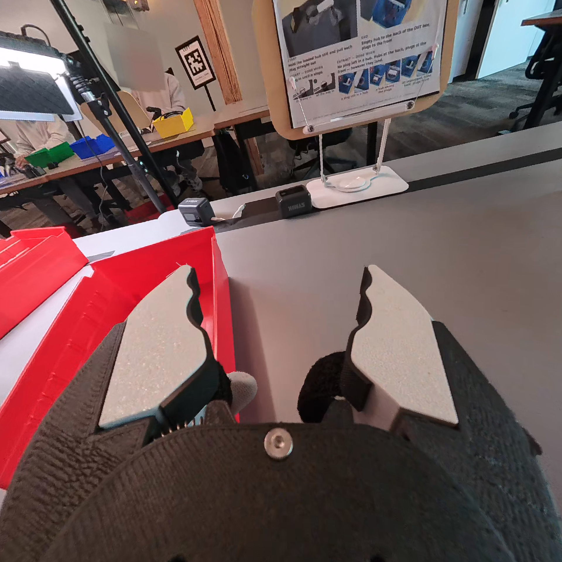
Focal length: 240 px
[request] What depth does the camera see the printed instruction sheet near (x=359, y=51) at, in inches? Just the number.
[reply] 16.7
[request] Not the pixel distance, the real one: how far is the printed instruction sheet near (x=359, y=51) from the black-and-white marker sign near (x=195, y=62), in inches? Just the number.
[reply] 100.2
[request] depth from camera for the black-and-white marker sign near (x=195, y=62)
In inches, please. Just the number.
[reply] 85.5
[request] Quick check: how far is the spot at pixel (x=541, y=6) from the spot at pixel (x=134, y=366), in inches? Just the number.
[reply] 238.0
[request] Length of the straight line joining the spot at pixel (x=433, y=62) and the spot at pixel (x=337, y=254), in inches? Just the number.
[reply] 15.3
